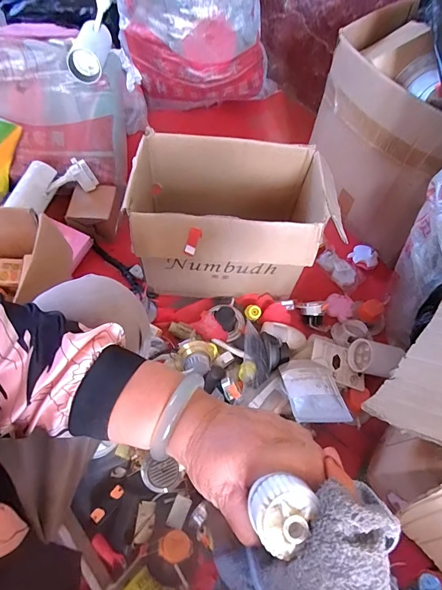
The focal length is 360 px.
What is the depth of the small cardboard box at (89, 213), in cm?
94.0
